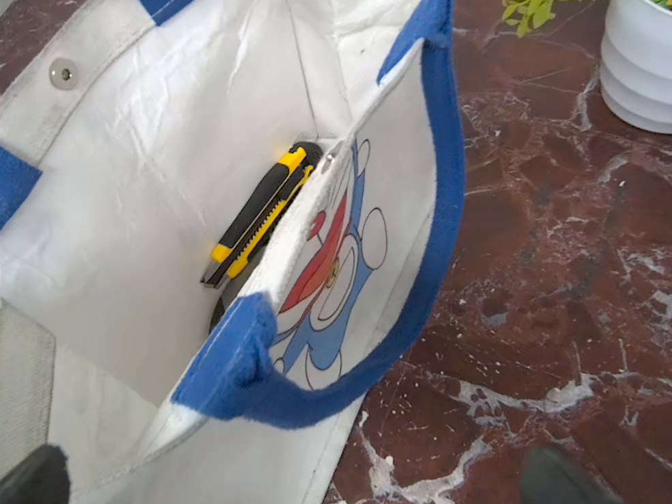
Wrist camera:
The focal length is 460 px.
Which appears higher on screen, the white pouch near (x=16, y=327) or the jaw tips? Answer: The white pouch near (x=16, y=327)
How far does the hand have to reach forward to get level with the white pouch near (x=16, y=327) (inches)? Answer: About 2 in
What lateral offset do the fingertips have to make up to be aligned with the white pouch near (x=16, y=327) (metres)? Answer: 0.09 m left
